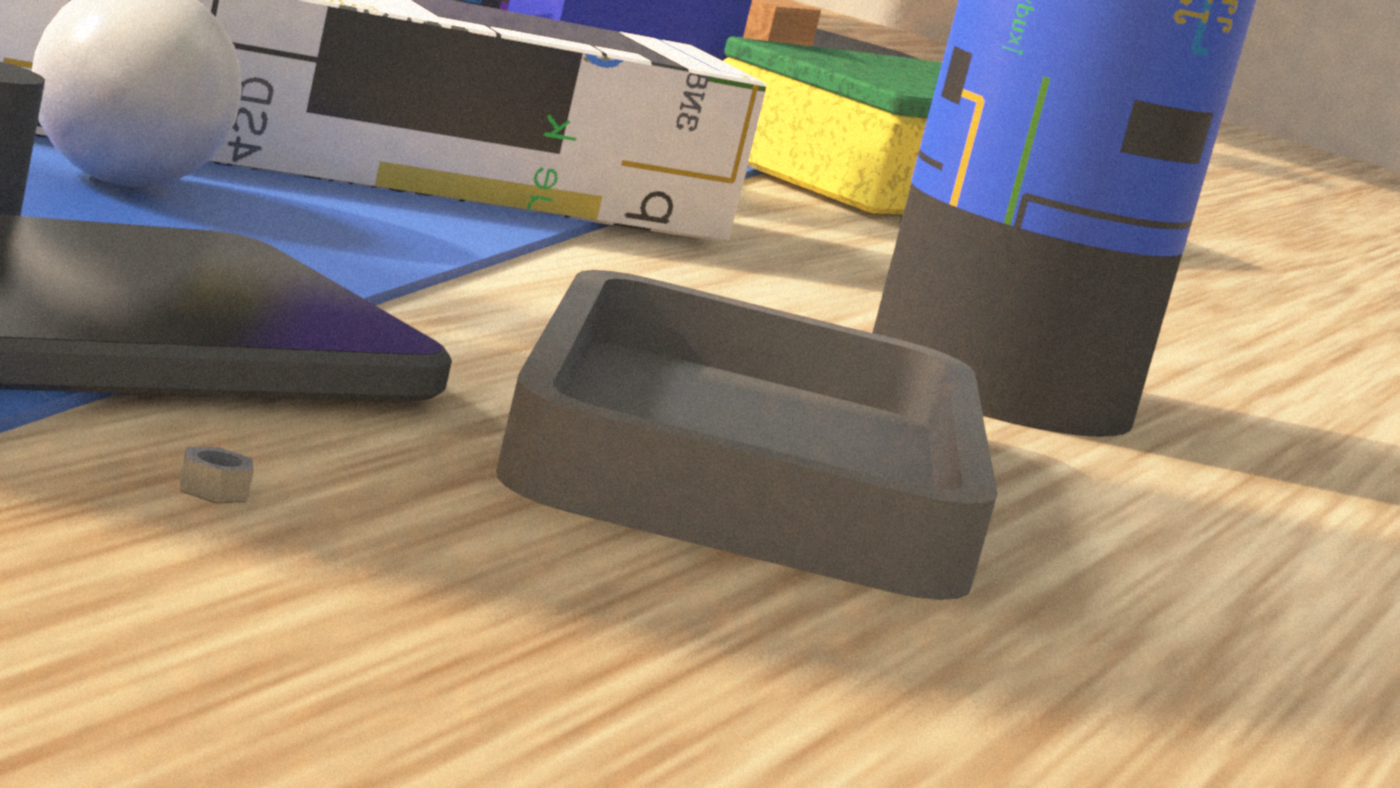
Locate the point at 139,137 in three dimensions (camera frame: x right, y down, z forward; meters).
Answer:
(-0.113, -0.052, 0.536)

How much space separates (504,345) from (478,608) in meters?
0.154

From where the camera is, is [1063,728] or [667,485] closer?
[1063,728]

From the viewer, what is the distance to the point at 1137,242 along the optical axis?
0.546m

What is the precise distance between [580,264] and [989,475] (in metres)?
0.190

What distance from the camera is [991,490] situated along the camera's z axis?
0.425 metres

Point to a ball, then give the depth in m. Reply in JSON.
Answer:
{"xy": [137, 88], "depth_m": 0.532}

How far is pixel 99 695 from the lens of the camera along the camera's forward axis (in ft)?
0.994

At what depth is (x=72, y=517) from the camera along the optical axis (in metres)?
0.359

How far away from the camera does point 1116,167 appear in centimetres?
53.9

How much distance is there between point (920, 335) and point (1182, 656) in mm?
151

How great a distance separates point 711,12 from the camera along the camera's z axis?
797 mm

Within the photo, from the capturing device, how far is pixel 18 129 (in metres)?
0.487

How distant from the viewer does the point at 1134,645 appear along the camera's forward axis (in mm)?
419

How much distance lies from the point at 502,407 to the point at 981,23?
5.72 inches

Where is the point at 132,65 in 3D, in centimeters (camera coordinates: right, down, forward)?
(-11.4, -6.6, 53.2)

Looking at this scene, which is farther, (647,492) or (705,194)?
(705,194)

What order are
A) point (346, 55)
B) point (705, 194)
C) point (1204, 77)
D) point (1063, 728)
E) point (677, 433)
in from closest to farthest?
1. point (1063, 728)
2. point (677, 433)
3. point (1204, 77)
4. point (346, 55)
5. point (705, 194)
